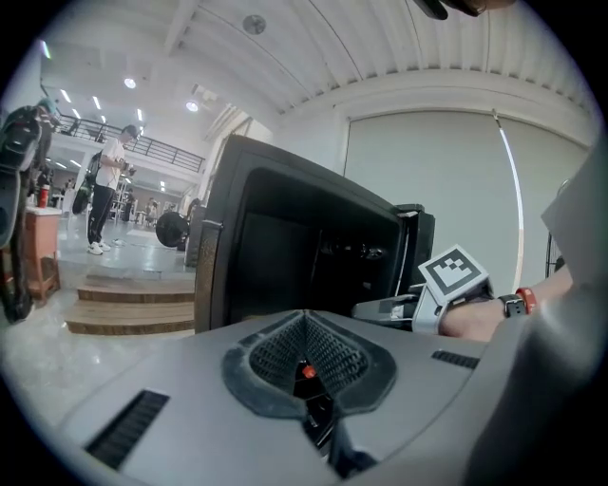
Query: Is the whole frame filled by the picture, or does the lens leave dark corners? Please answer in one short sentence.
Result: The wide fisheye lens leaves dark, rounded corners around the picture.
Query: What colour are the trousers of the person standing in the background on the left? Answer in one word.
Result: Black
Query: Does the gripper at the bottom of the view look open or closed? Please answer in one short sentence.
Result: The gripper's dark textured fingers look closed or nearly closed, meeting at their tips.
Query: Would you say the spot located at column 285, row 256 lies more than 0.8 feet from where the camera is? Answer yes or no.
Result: yes
